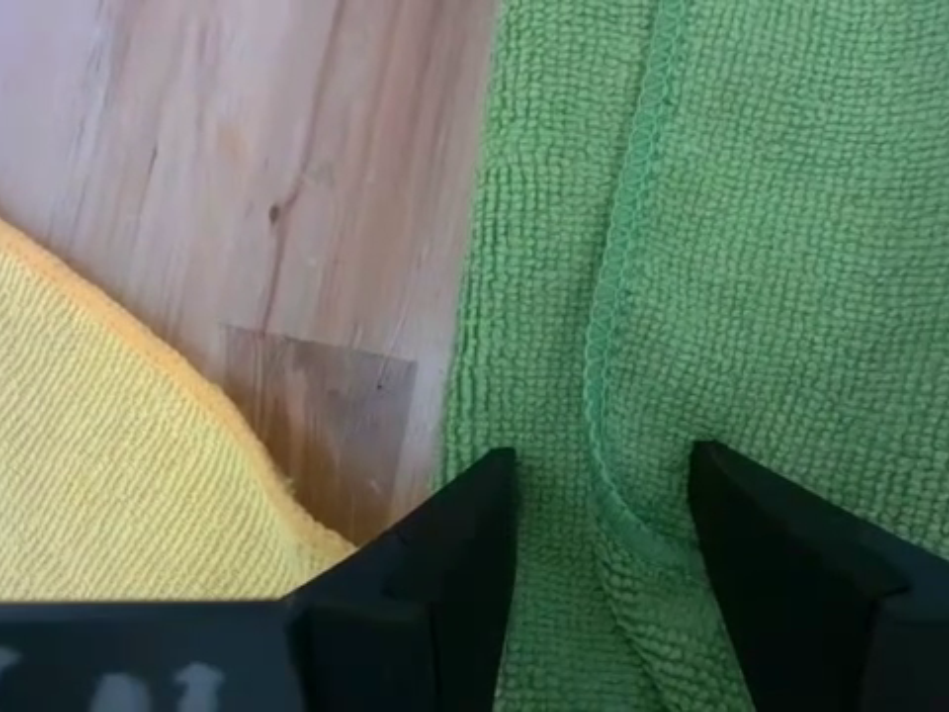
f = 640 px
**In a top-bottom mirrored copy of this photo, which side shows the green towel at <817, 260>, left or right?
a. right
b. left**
a

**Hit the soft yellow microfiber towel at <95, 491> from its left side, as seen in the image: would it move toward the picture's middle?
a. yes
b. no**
a

